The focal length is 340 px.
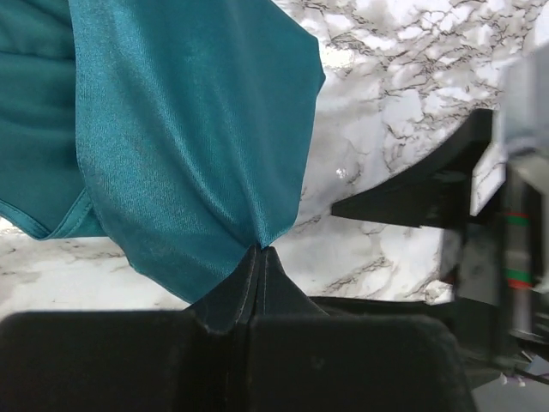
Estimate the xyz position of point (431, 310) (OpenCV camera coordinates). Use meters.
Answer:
(0.064, 0.042, 0.138)

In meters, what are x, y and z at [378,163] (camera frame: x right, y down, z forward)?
(0.089, -0.041, 0.292)

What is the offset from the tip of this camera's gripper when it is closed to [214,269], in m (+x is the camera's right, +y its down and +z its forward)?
(-0.024, 0.011, 0.017)

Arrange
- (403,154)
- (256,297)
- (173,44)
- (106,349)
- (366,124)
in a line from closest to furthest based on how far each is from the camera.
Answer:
(106,349)
(256,297)
(173,44)
(366,124)
(403,154)

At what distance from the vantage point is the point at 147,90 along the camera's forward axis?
15.9cm

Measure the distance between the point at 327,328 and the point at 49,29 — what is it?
0.690 feet

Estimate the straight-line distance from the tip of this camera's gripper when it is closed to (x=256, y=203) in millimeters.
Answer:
23

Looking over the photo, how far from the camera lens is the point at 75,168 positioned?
0.625 feet

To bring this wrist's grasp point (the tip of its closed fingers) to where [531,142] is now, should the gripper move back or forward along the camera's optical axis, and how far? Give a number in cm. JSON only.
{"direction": "back", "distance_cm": 6.0}

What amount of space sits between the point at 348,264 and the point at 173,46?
0.771 feet

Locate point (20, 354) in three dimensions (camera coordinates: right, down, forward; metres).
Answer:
(-0.024, 0.013, 0.031)

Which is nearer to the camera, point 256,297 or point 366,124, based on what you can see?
point 256,297

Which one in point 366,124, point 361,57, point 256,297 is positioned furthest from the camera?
point 366,124

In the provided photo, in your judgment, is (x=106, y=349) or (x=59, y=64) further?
(x=59, y=64)

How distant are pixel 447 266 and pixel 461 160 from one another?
0.07 m

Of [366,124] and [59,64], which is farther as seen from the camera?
[366,124]

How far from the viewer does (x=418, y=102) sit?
0.29 meters

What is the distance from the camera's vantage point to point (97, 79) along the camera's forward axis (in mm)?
163

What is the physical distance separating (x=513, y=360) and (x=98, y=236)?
0.719 feet

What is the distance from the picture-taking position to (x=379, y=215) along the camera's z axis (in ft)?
0.77

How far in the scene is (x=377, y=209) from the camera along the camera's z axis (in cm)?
22.8

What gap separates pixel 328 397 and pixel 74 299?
0.25 meters

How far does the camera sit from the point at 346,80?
0.833 ft

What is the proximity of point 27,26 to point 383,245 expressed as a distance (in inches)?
12.04

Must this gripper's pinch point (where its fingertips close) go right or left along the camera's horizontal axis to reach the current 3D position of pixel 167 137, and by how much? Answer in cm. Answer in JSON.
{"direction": "left", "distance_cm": 4.6}

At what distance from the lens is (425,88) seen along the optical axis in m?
0.29

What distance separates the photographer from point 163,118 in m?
0.16
